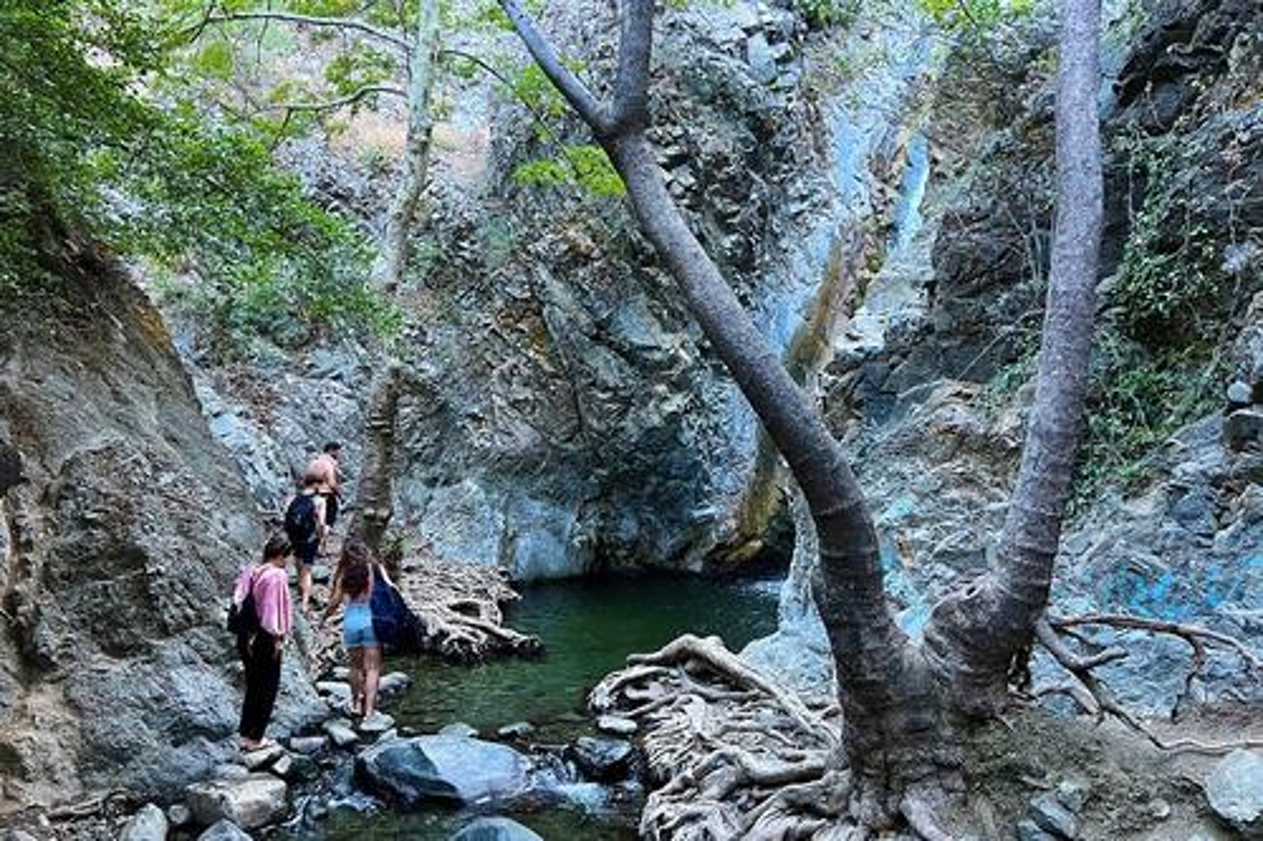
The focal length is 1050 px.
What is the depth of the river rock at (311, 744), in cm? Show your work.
Edges: (288, 747), (327, 744)
Actual size ≈ 27.9 cm
Size in pixels = sqrt((327 - 288)^2 + (747 - 744)^2) = 39 px
Depth = focal length * actual size / size in pixels = 1050 * 27.9 / 39 = 751.2 cm
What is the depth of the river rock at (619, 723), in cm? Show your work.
Edges: (595, 722), (638, 727)
Actual size ≈ 35.1 cm
Size in pixels = sqrt((638 - 595)^2 + (727 - 722)^2) = 43 px
Depth = focal length * actual size / size in pixels = 1050 * 35.1 / 43 = 857.1 cm
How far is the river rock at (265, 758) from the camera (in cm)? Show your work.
Edges: (240, 762), (285, 751)
Actual size ≈ 30.4 cm
Size in pixels = sqrt((285 - 240)^2 + (762 - 751)^2) = 46 px
Depth = focal length * actual size / size in pixels = 1050 * 30.4 / 46 = 693.9 cm
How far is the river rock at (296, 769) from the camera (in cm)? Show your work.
Edges: (269, 767), (317, 773)
Actual size ≈ 32.4 cm
Size in pixels = sqrt((317 - 269)^2 + (773 - 767)^2) = 48 px
Depth = focal length * actual size / size in pixels = 1050 * 32.4 / 48 = 708.8 cm
